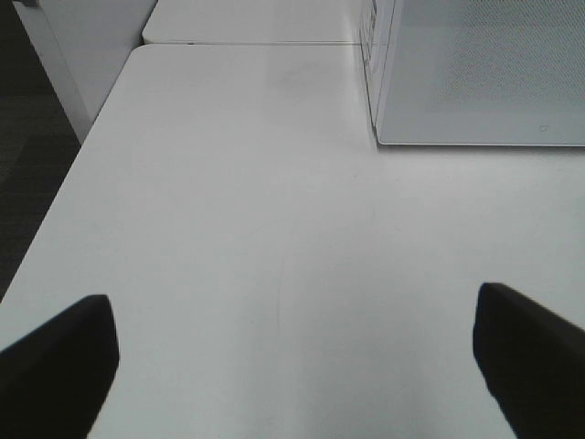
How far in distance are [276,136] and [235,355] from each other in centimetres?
27.8

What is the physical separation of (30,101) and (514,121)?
2018 mm

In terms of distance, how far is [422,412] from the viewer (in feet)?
1.103

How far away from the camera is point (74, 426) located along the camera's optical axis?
99 millimetres

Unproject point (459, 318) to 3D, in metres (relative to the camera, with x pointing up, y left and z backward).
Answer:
(-0.101, -0.143, -0.387)

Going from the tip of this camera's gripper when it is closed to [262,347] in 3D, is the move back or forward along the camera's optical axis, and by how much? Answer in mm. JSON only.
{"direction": "forward", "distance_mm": 253}

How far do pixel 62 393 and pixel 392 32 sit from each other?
0.420 metres

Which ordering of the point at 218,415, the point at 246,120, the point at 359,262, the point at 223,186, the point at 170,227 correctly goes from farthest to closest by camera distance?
the point at 246,120, the point at 223,186, the point at 170,227, the point at 359,262, the point at 218,415

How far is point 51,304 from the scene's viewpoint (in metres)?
0.406

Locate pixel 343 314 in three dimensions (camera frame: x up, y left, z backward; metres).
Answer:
(-0.099, -0.045, -0.391)

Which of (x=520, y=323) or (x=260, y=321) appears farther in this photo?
(x=260, y=321)

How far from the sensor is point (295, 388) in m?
0.350

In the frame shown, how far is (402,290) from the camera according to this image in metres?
0.406

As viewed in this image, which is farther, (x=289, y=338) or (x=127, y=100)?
(x=127, y=100)

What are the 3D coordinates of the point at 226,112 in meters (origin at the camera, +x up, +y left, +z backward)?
(0.115, 0.085, -0.593)

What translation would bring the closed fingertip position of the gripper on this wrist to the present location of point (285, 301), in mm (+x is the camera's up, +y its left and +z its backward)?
(-59, 5, -280)

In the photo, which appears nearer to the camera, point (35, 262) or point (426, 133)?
point (35, 262)

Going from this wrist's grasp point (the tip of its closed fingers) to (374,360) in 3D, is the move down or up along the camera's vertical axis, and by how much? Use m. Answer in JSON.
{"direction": "down", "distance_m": 0.097}

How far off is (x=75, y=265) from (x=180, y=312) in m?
0.120

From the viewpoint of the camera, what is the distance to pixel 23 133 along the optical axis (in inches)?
71.07

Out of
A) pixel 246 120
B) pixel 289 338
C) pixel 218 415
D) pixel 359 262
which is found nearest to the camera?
pixel 218 415

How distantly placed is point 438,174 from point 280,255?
20.5cm

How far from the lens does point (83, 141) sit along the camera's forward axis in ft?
1.999

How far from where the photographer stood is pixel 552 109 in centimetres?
48.2

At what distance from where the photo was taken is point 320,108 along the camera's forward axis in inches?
23.30

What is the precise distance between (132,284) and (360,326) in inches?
8.23

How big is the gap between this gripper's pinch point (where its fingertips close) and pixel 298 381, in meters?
0.258
